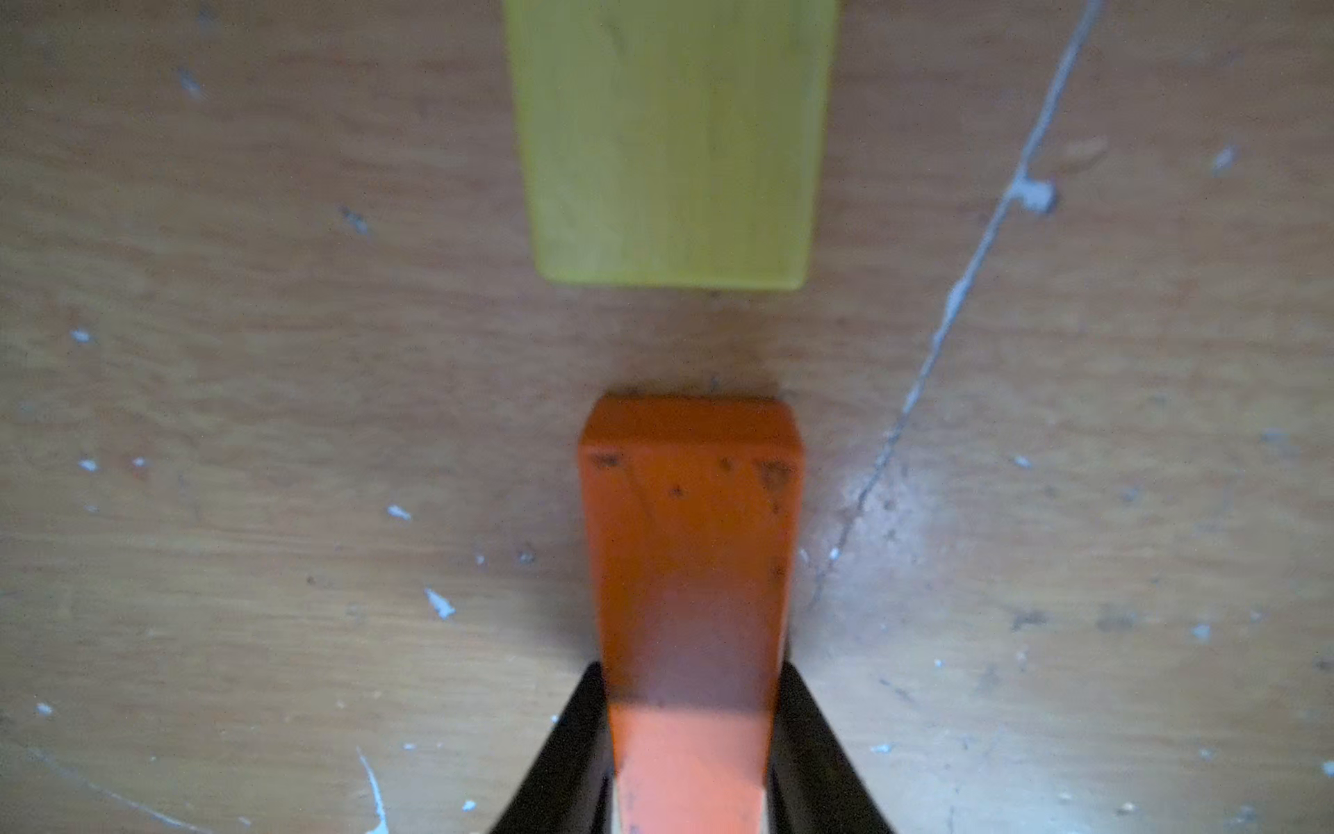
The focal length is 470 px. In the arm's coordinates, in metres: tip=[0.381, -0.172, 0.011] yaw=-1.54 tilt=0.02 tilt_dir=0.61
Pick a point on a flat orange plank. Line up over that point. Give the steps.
Flat orange plank: pixel (690, 521)
Going straight down, the gripper lands at: (683, 686)
Error right in the picture ~ 0.002 m
Error up in the picture ~ 0.049 m
Picture right, in the arm's axes = (cos(yaw), sin(yaw)) = (cos(-1.54), sin(-1.54)) = (0.031, -1.000)
Picture up, in the arm's axes = (-sin(yaw), cos(yaw)) = (1.000, 0.031)
Move = error right * picture right + error up * picture up = 0.002 * (0.031, -1.000) + 0.049 * (1.000, 0.031) = (0.049, 0.000) m
New position = tip + move = (0.381, -0.172) + (0.049, 0.000) = (0.430, -0.172) m
Distance to move = sqrt(0.049**2 + 0.000**2) = 0.049 m
Already lined up (within 0.02 m)? 0.049 >= 0.02, so no
